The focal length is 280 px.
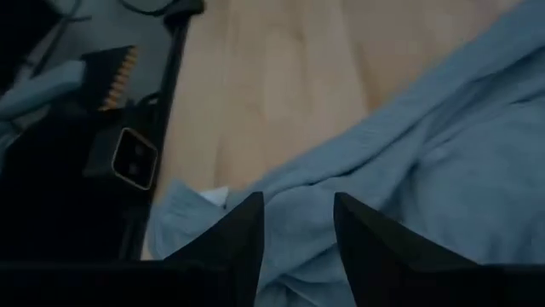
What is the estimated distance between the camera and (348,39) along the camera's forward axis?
0.284 metres

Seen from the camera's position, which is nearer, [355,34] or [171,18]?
[355,34]

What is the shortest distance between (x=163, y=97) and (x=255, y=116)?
11.5 cm

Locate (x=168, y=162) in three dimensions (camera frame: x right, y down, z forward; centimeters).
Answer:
(-9.8, 0.7, 25.7)

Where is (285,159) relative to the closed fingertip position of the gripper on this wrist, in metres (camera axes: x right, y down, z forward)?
(0.000, -0.015, 0.122)

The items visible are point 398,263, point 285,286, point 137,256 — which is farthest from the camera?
point 137,256

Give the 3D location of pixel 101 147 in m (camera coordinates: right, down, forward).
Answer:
(-0.131, -0.005, 0.210)

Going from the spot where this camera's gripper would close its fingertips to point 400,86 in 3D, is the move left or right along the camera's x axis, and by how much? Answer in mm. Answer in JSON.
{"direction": "right", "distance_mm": 102}

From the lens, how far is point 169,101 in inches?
11.70

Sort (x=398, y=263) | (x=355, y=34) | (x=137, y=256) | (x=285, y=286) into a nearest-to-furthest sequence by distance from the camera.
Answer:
(x=398, y=263)
(x=285, y=286)
(x=137, y=256)
(x=355, y=34)

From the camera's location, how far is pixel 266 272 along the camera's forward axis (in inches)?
6.37

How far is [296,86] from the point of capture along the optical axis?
268 millimetres

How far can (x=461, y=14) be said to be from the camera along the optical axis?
0.267m

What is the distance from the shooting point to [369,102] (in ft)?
0.788

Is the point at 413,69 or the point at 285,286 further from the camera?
the point at 413,69

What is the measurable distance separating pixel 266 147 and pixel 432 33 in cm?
19.6

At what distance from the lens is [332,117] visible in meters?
0.242

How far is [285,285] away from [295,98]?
0.535 feet

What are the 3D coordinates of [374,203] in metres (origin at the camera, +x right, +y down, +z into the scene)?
(0.061, 0.029, 0.165)

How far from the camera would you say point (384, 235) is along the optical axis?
69mm

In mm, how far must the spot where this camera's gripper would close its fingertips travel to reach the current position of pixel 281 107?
163

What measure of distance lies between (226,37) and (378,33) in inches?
6.84

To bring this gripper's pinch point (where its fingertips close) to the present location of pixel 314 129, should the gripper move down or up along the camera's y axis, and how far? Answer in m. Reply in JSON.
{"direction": "up", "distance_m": 0.041}

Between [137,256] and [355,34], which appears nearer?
[137,256]

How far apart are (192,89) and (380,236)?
0.893 ft

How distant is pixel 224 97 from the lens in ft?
0.926

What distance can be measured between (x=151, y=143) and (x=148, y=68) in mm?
134
